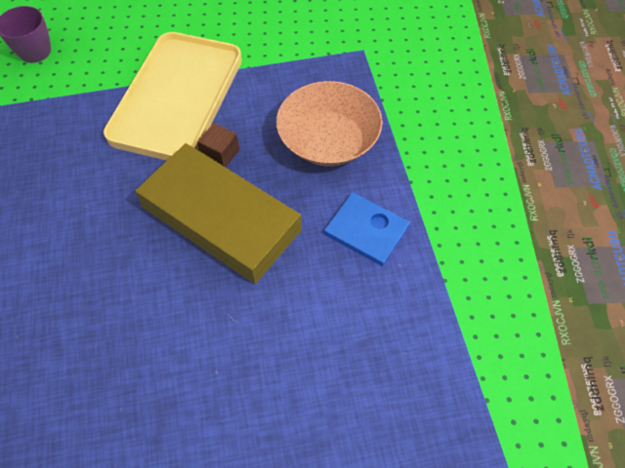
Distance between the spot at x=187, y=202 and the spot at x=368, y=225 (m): 0.177
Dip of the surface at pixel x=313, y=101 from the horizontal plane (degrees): 58
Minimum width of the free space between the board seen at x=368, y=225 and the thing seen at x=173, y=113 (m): 0.168
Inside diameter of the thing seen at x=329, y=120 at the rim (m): 0.106
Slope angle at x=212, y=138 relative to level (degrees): 0
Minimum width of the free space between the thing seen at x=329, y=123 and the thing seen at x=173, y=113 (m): 0.082
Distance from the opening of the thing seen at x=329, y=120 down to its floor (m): 0.029
